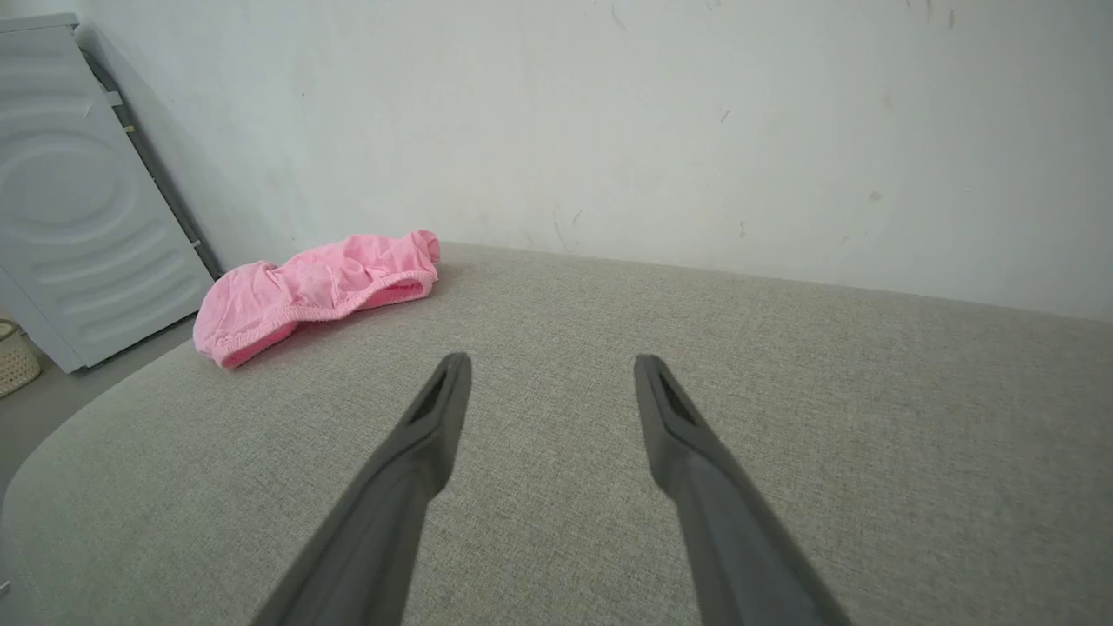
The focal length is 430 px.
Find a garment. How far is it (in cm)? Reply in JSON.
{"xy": [303, 290], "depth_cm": 39.2}
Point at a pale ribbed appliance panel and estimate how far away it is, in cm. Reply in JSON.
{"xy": [77, 201], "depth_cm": 120.0}
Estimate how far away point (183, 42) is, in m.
0.922
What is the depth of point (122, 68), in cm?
116.2
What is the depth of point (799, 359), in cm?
27.1
